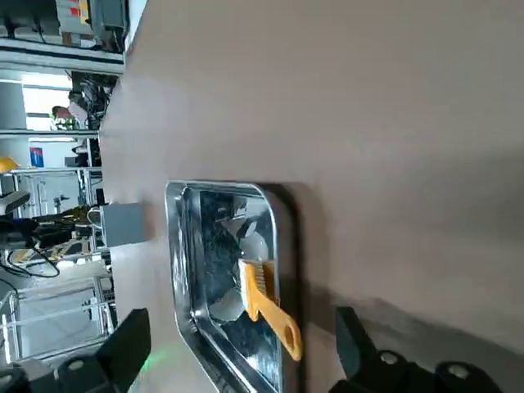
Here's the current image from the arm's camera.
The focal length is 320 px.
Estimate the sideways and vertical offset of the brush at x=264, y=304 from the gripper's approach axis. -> It's 0.9 centimetres right and 2.4 centimetres down.
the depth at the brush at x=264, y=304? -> Approximately 21.2 centimetres.
